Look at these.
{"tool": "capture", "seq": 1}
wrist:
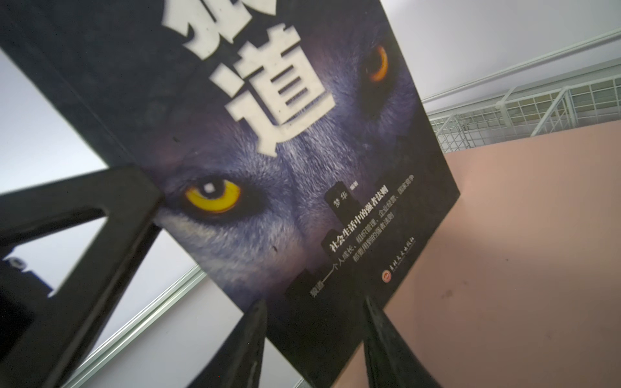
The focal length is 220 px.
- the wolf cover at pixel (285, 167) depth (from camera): 0.10 metres
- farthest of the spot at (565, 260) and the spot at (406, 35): The spot at (406, 35)
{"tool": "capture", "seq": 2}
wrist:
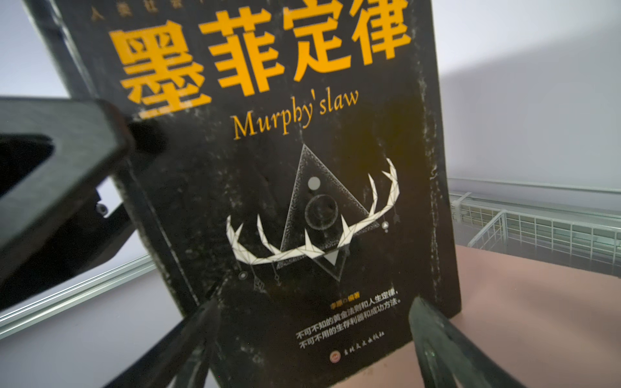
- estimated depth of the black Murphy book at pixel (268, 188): 0.10 metres
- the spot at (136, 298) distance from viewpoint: 0.46 metres
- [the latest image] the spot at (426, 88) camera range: 0.11 metres
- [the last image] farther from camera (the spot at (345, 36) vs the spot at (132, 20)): The spot at (345, 36)
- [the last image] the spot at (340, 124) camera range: 0.11 metres
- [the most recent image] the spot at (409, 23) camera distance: 0.11 metres
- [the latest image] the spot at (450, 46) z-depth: 0.28 metres
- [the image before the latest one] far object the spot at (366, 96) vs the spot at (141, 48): The spot at (366, 96)
